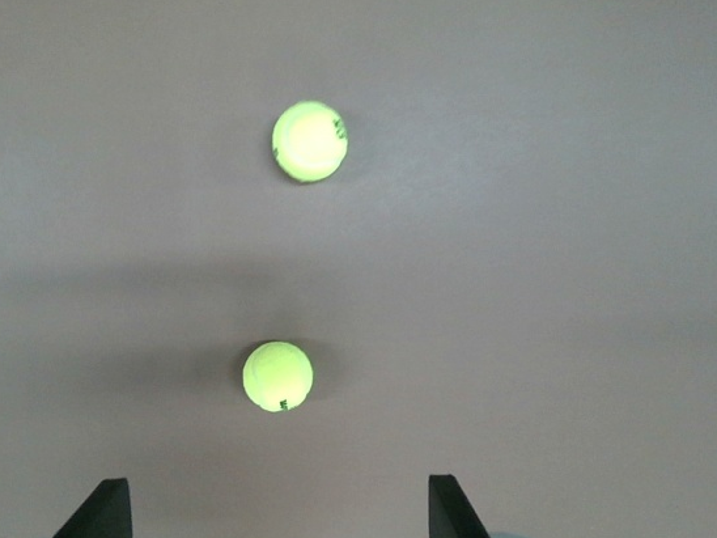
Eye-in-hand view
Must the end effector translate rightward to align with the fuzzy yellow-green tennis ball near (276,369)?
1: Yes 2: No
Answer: 2
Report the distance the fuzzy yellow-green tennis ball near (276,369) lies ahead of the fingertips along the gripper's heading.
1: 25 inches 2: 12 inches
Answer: 2
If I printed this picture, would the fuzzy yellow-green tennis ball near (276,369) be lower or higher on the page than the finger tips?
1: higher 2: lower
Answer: 1
